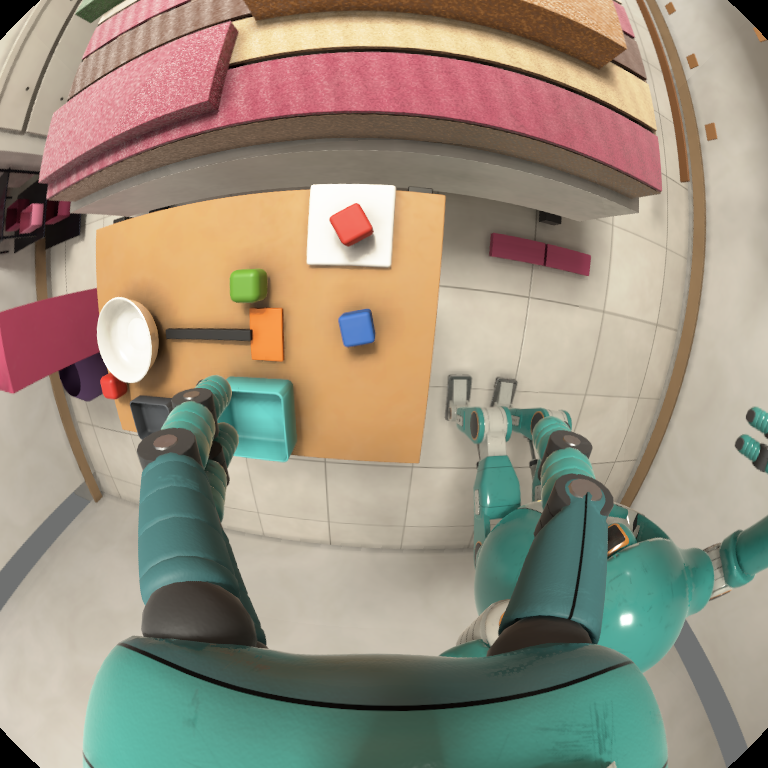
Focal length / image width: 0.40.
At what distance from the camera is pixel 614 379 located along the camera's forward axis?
1.225 m

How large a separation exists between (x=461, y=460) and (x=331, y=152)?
1.284 meters

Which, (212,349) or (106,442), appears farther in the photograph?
(106,442)

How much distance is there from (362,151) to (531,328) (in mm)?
941

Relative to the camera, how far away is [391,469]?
4.563ft

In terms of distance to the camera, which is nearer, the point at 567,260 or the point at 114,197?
the point at 114,197

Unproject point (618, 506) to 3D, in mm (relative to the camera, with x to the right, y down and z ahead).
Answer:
(445, 232, 440)

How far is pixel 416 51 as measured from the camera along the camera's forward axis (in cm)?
33.3

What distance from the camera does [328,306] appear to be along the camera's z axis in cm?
40.0

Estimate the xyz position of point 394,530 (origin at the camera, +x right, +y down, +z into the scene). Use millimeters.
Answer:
(56, 786, 1540)

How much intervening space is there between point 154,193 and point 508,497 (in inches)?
50.73

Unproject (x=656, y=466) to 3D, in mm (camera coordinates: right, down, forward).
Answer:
(1530, 463, 1226)

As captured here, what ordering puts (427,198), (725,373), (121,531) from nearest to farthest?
(427,198) < (725,373) < (121,531)

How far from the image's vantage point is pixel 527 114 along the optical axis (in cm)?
36.3

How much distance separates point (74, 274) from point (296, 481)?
5.652 ft

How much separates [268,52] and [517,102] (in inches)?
18.63

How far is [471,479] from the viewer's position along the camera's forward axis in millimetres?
1414

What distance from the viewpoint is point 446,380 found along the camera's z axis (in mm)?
1234

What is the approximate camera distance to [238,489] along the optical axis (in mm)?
1460

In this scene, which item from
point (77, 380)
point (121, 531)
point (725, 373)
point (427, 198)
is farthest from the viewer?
point (121, 531)

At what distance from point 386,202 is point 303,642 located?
155.9 centimetres

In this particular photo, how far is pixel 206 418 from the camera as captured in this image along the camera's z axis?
0.294 ft

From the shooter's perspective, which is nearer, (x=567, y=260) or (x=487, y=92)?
(x=487, y=92)
